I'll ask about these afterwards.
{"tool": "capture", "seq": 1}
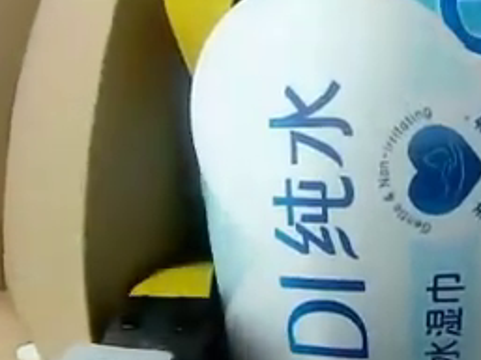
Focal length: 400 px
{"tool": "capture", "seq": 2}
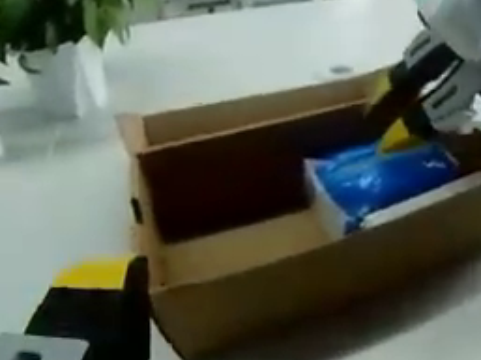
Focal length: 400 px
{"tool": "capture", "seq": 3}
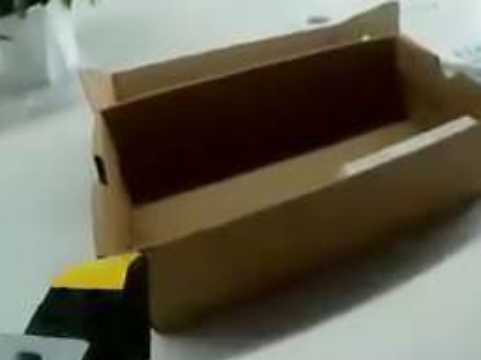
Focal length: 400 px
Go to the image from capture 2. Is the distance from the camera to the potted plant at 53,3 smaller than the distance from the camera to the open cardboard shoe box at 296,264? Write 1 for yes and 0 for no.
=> 0
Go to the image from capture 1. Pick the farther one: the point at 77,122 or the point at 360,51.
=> The point at 77,122
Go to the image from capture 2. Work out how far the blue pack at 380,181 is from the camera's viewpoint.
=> 31.4 cm
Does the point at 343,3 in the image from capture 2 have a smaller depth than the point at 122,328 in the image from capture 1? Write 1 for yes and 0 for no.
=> 0
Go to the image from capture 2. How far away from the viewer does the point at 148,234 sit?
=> 30.4 cm
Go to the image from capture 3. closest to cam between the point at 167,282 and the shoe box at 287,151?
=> The point at 167,282
